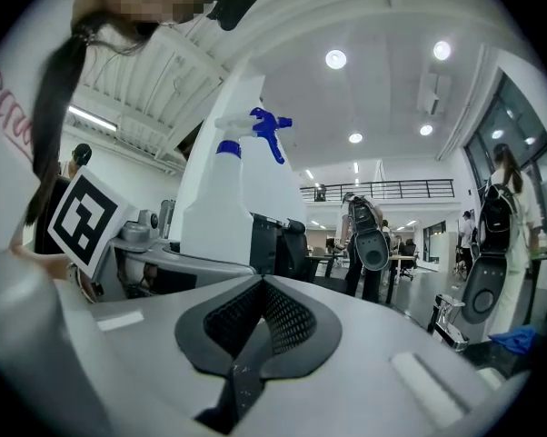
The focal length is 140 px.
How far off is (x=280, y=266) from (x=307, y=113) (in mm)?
6036

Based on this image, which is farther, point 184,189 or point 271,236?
point 271,236

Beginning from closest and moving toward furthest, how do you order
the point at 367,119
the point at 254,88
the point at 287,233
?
the point at 254,88
the point at 287,233
the point at 367,119

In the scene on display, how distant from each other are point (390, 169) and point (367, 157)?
114.6 centimetres

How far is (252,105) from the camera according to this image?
81.4 centimetres

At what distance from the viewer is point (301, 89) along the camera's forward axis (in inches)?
146.26

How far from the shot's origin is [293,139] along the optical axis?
6.298 metres

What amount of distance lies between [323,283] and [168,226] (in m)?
1.682

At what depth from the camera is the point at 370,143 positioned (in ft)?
16.469

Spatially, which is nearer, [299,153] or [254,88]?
[254,88]

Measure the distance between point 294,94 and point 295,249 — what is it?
18.077ft

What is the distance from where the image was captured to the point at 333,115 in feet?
15.265

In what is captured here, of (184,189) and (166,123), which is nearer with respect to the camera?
(184,189)

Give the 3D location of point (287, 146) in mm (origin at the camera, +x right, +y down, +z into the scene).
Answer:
(768, -3763, 6673)

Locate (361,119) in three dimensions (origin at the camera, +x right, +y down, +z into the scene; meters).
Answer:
(3.754, -4.116, 4.463)

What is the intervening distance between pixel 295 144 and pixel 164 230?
6.987 meters

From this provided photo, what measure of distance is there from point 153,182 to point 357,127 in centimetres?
785.6

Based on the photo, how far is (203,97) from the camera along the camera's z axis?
119.9 cm

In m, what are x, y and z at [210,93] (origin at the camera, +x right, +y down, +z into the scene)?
(-0.712, -1.444, 1.135)

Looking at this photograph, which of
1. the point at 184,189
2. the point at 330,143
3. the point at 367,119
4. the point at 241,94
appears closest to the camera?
the point at 184,189

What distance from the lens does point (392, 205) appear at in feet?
15.056

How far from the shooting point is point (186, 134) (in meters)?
1.805

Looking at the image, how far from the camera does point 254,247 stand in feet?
3.494
